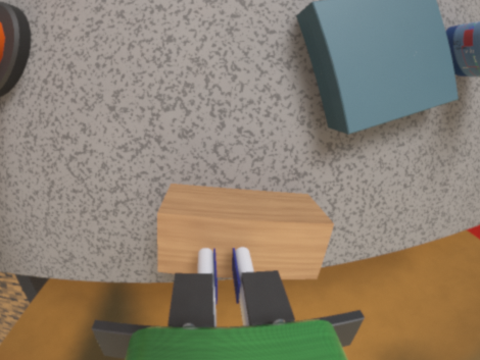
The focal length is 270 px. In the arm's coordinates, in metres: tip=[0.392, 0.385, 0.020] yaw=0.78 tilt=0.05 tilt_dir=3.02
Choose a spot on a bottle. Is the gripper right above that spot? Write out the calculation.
Bottle: at (479, 53)
Where the gripper would land: (223, 251)
Error right in the image ≈ 0.213 m
Error up in the image ≈ 0.153 m
Image right, in the arm's axes = (cos(yaw), sin(yaw)) = (cos(0.78), sin(0.78)) = (0.711, 0.703)
Image up, in the arm's axes = (-sin(yaw), cos(yaw)) = (-0.703, 0.711)
Move = error right · image right + error up · image up = 0.213 · (0.711, 0.703) + 0.153 · (-0.703, 0.711) = (0.044, 0.259) m
Target = tip + move = (0.392, 0.385) + (0.044, 0.259) = (0.436, 0.644) m
Distance to move = √(0.044² + 0.259²) = 0.263 m
Lined up (within 0.02 m)? 0.263 ≥ 0.02, so no
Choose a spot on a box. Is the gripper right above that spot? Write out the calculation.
Box: at (378, 57)
Where the gripper would land: (223, 251)
Error right in the image ≈ 0.103 m
Error up in the image ≈ 0.127 m
Image right, in the arm's axes = (cos(yaw), sin(yaw)) = (cos(0.78), sin(0.78)) = (0.711, 0.703)
Image up, in the arm's axes = (-sin(yaw), cos(yaw)) = (-0.703, 0.711)
Move = error right · image right + error up · image up = 0.103 · (0.711, 0.703) + 0.127 · (-0.703, 0.711) = (-0.016, 0.163) m
Target = tip + move = (0.392, 0.385) + (-0.016, 0.163) = (0.376, 0.548) m
Distance to move = √((-0.016)² + 0.163²) = 0.164 m
Lined up (within 0.02 m)? 0.164 ≥ 0.02, so no
